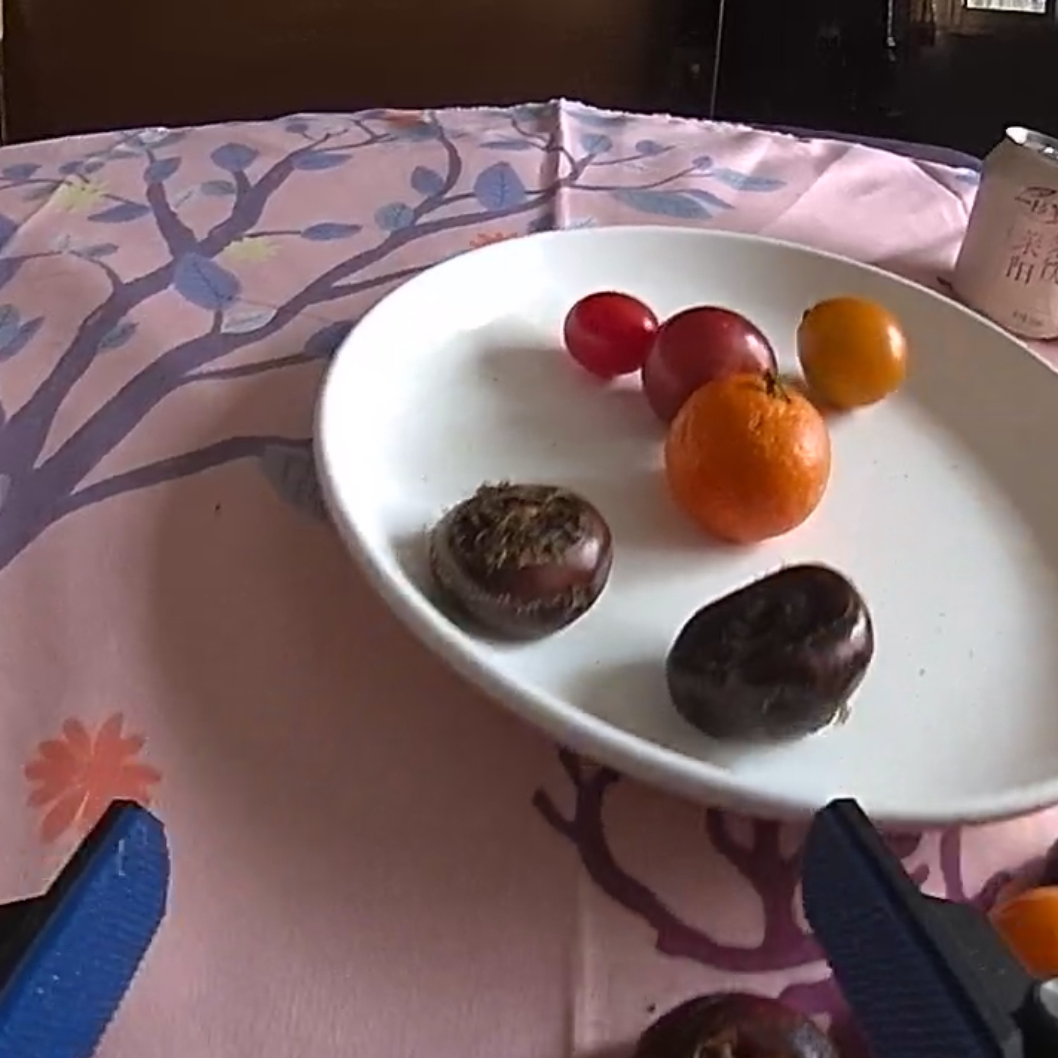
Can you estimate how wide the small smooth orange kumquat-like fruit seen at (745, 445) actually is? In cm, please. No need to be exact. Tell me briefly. 4 cm wide.
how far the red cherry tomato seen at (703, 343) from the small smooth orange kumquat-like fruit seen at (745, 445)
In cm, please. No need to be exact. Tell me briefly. They're about 5 cm apart.
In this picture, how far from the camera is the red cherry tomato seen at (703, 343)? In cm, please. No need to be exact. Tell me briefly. Its depth is about 25 cm.
